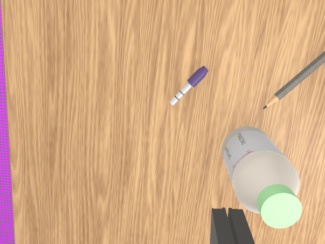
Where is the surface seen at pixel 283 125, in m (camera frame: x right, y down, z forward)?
(0.133, 0.004, 0.314)

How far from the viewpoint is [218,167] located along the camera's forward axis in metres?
0.333

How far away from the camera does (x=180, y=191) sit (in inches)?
13.56

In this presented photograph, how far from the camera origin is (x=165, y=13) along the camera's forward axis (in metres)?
0.288

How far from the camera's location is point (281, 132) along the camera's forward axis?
316 mm

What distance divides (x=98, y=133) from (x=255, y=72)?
0.183m

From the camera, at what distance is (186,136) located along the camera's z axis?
0.324 meters

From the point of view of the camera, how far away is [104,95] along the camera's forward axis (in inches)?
12.45

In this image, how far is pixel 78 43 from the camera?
0.992ft

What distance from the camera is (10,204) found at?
3.949ft

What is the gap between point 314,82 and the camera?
299 millimetres

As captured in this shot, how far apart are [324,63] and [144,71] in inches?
7.33

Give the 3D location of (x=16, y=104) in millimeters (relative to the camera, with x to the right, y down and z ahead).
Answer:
(-159, -19, 325)

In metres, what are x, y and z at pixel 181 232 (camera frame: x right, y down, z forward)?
(0.024, 0.138, 0.361)
